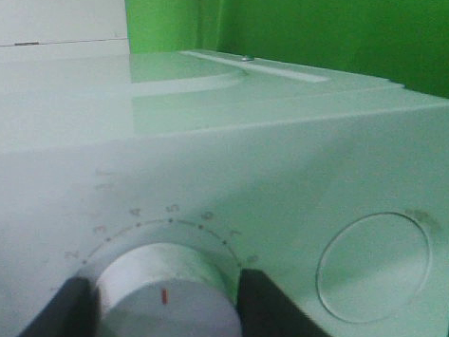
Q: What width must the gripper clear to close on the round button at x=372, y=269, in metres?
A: 0.034 metres
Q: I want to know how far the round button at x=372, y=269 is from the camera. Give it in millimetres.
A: 130 millimetres
